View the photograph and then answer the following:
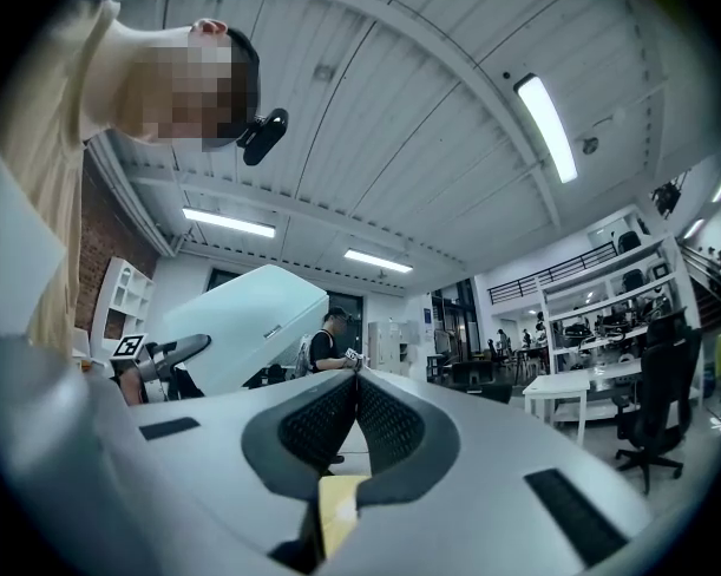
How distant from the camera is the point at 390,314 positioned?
4.79 metres

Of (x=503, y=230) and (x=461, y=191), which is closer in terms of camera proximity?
(x=461, y=191)

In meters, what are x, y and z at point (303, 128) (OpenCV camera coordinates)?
(-0.498, -1.410, 1.213)

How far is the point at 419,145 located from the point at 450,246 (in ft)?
6.52

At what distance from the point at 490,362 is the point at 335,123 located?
2232mm

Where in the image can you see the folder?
(237, 326)

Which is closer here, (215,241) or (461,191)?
(461,191)

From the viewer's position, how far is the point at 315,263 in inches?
147.94

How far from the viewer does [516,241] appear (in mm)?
2606

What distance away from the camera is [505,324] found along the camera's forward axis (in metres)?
5.26

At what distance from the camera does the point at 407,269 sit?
117.29 inches

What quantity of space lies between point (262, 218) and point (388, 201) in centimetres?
184.3

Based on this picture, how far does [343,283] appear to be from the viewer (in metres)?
4.36

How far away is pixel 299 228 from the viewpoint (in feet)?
8.60

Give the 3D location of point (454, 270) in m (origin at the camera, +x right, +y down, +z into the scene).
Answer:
(1.979, -0.351, 3.494)

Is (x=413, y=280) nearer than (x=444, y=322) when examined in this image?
Yes

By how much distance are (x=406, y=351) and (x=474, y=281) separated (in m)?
3.78

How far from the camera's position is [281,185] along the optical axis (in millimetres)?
1831
